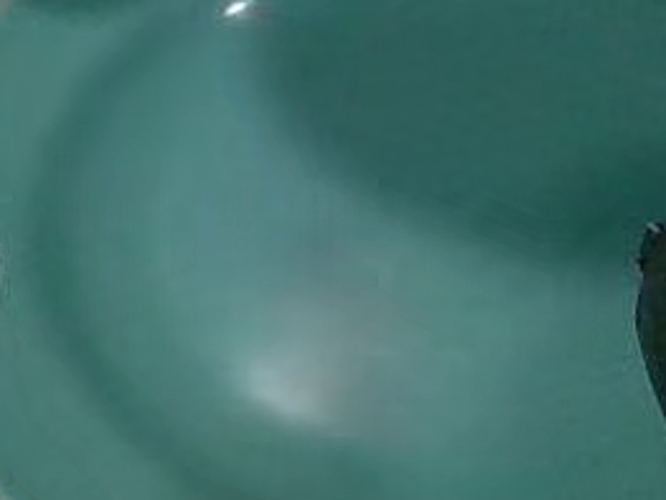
How much is the distance from the spot at pixel (349, 458) to the spot at pixel (255, 224) (mm)?
63 millimetres

In this picture, how far from the camera is the spot at pixel (349, 458) (mm)?
195 millimetres

What's the distance from my viewpoint to the spot at pixel (522, 110) (mm)?
253 millimetres

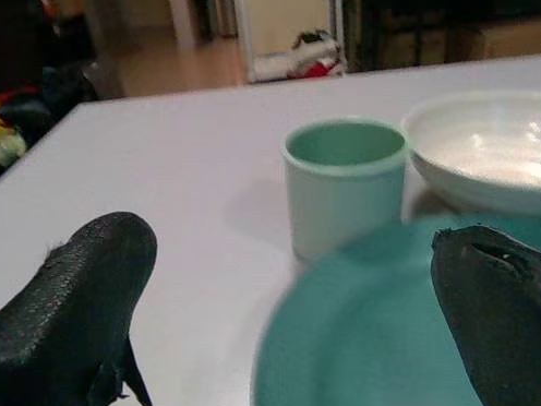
How much is the distance from the spot at pixel (275, 385) to the spot at pixel (25, 119) (mm)?
1165 millimetres

In this picture, how far from the camera is the spot at pixel (387, 365) (mm)?
226 millimetres

What's the distance from my viewpoint to the spot at pixel (381, 321) (mm)?
244 millimetres

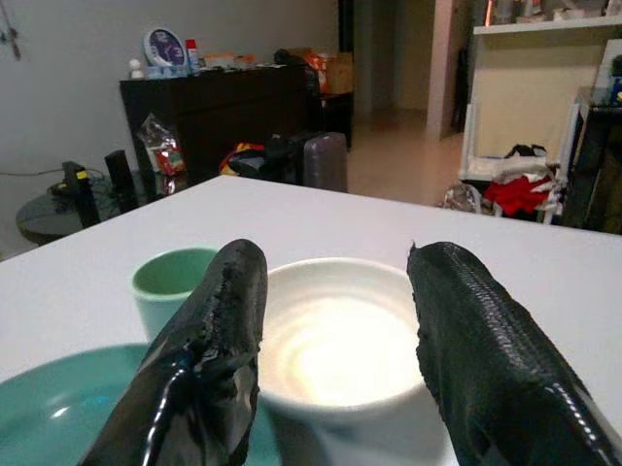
How much is the distance from the spot at pixel (484, 347) to the spot at pixel (211, 285) (mm)?
47 millimetres

In this picture, how far from the camera is the spot at pixel (330, 354) (mm)?
301 millimetres

What's the distance from my viewpoint to the spot at pixel (443, 288) (mm)?
77 millimetres

